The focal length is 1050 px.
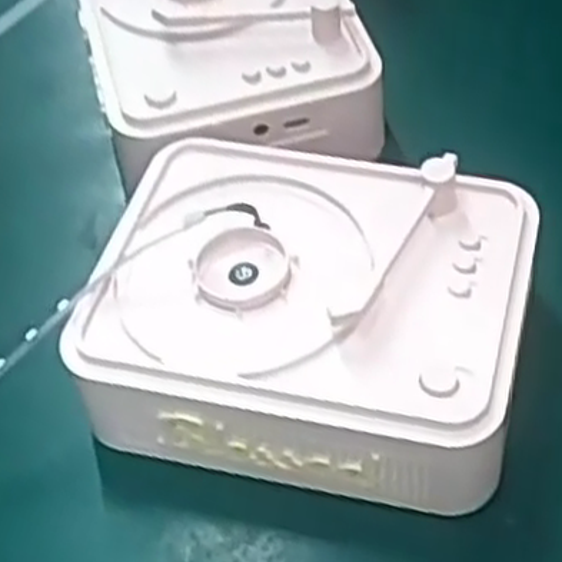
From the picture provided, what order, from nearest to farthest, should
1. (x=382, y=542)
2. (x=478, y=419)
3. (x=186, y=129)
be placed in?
(x=478, y=419)
(x=382, y=542)
(x=186, y=129)

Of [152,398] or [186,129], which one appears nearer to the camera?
[152,398]

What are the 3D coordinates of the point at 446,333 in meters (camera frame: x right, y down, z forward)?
(0.046, 0.015, 0.290)

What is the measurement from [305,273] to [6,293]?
0.389 ft

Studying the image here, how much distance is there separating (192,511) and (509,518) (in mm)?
92

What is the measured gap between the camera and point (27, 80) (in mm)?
410

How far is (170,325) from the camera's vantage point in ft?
0.99

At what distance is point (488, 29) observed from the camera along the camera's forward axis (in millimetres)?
463

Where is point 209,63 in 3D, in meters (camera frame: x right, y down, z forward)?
(-0.026, -0.078, 0.379)

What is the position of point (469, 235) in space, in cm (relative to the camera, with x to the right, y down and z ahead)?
(5.7, -1.4, 31.1)

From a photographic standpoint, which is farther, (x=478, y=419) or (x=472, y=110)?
(x=472, y=110)

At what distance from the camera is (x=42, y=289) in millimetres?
368

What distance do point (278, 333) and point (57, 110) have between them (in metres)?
0.16

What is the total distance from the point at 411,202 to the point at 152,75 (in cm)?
11.9

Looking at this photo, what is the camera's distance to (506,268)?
0.31 metres

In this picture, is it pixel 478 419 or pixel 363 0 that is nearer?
pixel 478 419

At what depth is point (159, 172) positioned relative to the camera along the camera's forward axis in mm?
340

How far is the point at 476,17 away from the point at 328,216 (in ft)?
0.62

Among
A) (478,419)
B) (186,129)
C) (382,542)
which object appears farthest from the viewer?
(186,129)

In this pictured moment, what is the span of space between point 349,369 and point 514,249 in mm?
66

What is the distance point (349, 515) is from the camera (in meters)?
0.30

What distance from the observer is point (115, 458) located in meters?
0.32

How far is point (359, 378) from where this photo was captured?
0.28 metres
